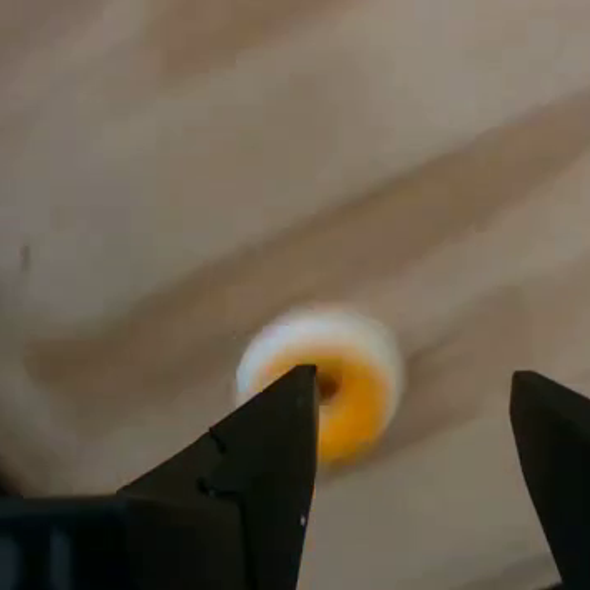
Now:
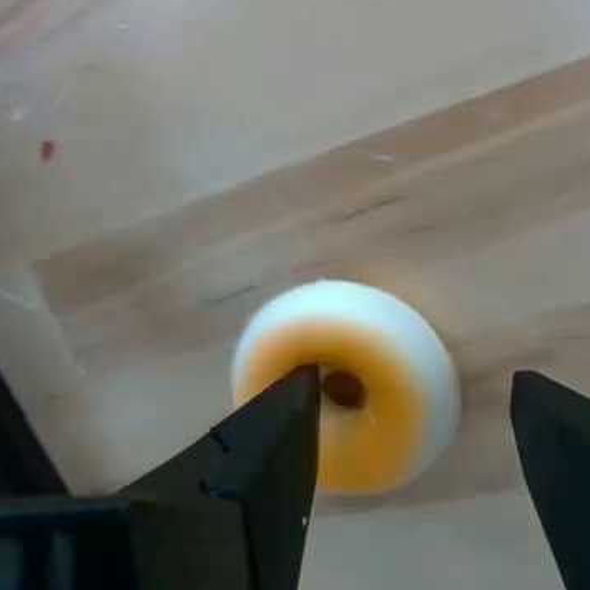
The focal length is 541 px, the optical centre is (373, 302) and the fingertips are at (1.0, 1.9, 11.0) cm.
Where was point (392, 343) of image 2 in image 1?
[365, 350]
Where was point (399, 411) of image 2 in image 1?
[366, 394]
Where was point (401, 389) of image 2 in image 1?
[367, 378]
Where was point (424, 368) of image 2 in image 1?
[383, 359]
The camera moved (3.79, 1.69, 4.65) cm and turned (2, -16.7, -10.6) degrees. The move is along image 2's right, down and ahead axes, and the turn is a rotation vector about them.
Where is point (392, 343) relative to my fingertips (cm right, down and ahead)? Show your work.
Match in image 1: (365, 350)
Lens distortion: small
With the camera's turn undone = (365, 350) rotated by (-2, 16.7, 10.6) degrees = (515, 384)
Shift in x = 515 - 392 = 123 px
Pixels from centre = 515 - 373 = 142 px
Depth = (focal length × move right - pixels from centre × move ahead) / shift = (541 × 3.79 - 142 × 4.65) / 123 = (2050.39 - 660.3) / 123 = 1390.09 / 123 = 11.3 cm
Right of the camera = (x - centre x) × depth / focal length = (392 - 373) × 11.3 / 541 = 0.4 cm
Down from the camera = (y - centre y) × depth / focal length = (343 - 302) × 11.3 / 541 = 0.9 cm
From the fingertips = (right, down, depth) - fingertips = (0.4, 0.9, 11.3) - (1.0, 1.9, 11.0) = (-0.6, -1.0, 0.3) cm
Between the fingers? maybe
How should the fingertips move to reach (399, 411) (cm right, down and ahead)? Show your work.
Match in image 1: (366, 394)
Lens distortion: small
With the camera's turn undone = (366, 394) rotated by (-2, 16.7, 10.6) degrees = (507, 429)
Shift in x = 507 - 399 = 108 px
Pixels from centre = 507 - 373 = 134 px
Depth = (focal length × move right - pixels from centre × move ahead) / shift = (541 × 3.79 - 134 × 4.65) / 108 = (2050.39 - 623.1) / 108 = 1427.29 / 108 = 13.2 cm
Right of the camera = (x - centre x) × depth / focal length = (399 - 373) × 13.2 / 541 = 0.6 cm
Down from the camera = (y - centre y) × depth / focal length = (411 - 302) × 13.2 / 541 = 2.7 cm
From the fingertips = (right, down, depth) - fingertips = (0.6, 2.7, 13.2) - (1.0, 1.9, 11.0) = (-0.4, 0.8, 2.2) cm
Between the fingers? no
